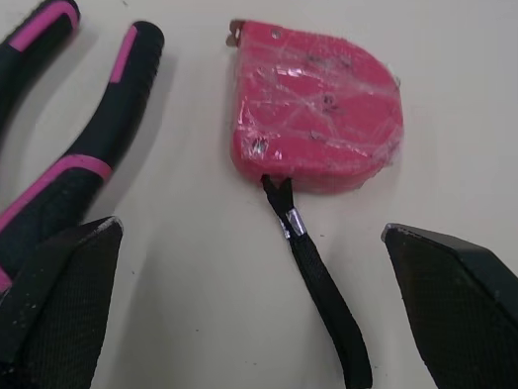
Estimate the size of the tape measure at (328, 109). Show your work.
True size ≈ 5.7 cm
Edge pixels: (234, 104), (401, 114)
Size in the image = √((401 - 234)² + (114 - 104)²) = 167 px
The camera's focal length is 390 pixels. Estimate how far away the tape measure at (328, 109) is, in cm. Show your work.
Distance from the camera = focal length × true size / size in the image = 390 × 5.7 / 167 = 13.3 cm
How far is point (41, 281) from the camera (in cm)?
6.3
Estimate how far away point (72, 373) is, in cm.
6.9
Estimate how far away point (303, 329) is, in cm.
11.5
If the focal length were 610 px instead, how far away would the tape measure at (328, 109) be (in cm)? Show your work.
Distance from the camera = focal length × true size / size in the image = 610 × 5.7 / 167 = 20.8 cm
